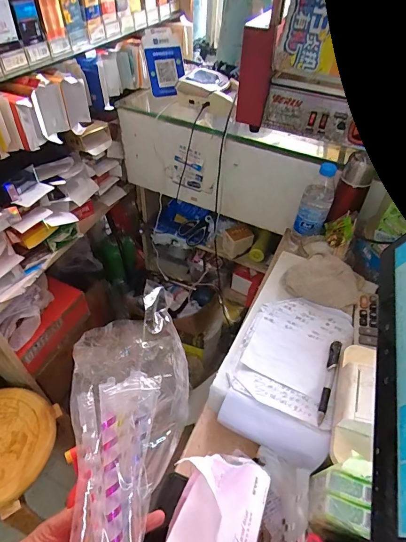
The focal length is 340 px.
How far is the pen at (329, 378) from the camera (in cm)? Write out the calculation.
Edge pixels: (336, 341), (319, 425)
True size parallel to the image plane ≈ 12.5 cm
Size in pixels = sqrt((336 - 319)^2 + (425 - 341)^2) = 86 px
Depth = focal length * true size / size in pixels = 340 * 12.5 / 86 = 49.4 cm
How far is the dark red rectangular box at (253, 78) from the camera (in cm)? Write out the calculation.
Edge pixels: (260, 28), (251, 130)
True size parallel to the image plane ≈ 22.8 cm
Size in pixels = sqrt((260 - 251)^2 + (130 - 28)^2) = 102 px
Depth = focal length * true size / size in pixels = 340 * 22.8 / 102 = 76.0 cm
